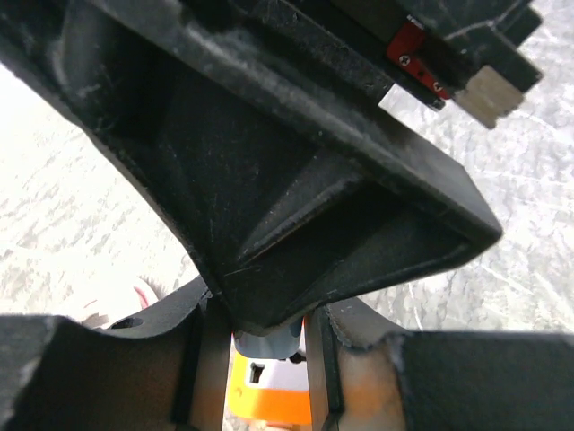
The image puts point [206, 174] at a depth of 6.8 cm.
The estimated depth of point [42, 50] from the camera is 4.6 cm.
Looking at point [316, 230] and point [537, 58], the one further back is point [537, 58].
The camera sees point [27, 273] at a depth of 28.6 cm.
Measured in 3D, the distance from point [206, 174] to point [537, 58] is 41.4 cm.
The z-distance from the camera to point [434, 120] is 31.6 cm.
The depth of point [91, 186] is 33.9 cm.
